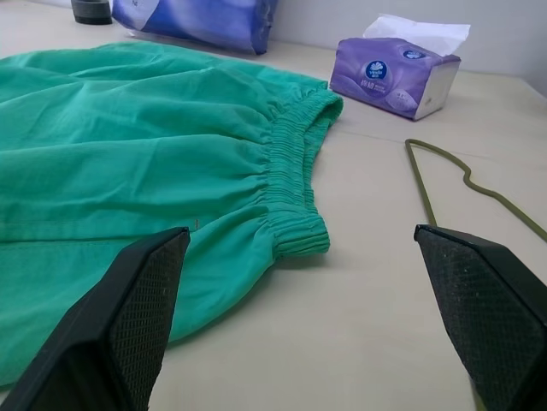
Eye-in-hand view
**What's the distance from my viewpoint to pixel [154, 300]? No need to be exact.**
3 inches.

**Pixel [97, 305] or pixel [525, 241]: which one is nearer the camera?**
Pixel [97, 305].

**Now find how far pixel [71, 119] is from pixel [506, 328]. No need to be exact.**
10 inches.

**What distance separates pixel [71, 119] from the camera? No need to be exact.**
9 inches.

**Of pixel [506, 328] and pixel [34, 317], which is a longer way from the camera?**
Pixel [34, 317].

**Give an estimate of the distance between pixel [119, 378] and pixel [525, 241]. No need to be exact.**
10 inches.

